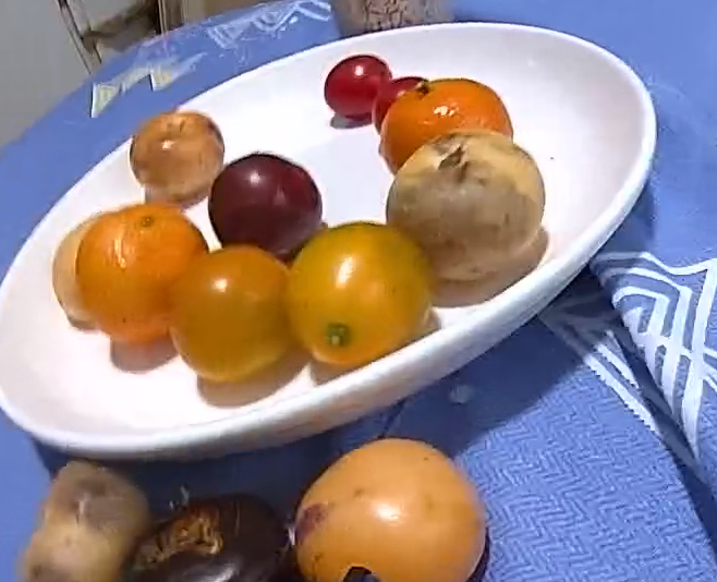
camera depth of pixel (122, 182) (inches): 12.4
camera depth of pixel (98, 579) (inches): 5.5
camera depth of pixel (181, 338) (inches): 7.3
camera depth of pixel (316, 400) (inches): 5.5
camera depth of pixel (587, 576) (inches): 4.9
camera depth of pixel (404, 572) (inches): 4.7
